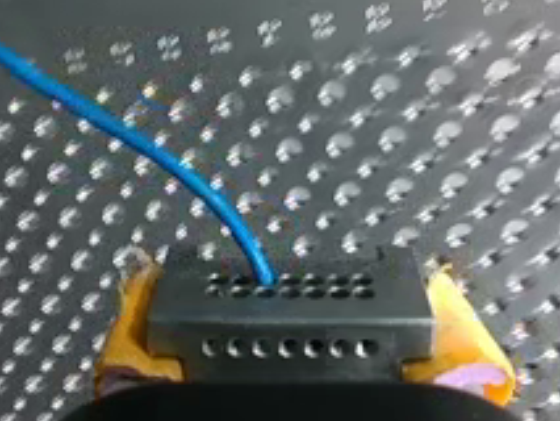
distance camera the connector near (290,319)
[centimeters]
=> 11.8
Depth reading at the spot at (424,185) (centimeters)?
=> 29.6
Tell me how much more distant the spot at (17,209) is than the spot at (435,48). [centimeters]
=> 6.1
From where this photo was taken, how far away is the spot at (532,398) (centimeters)?
=> 31.7
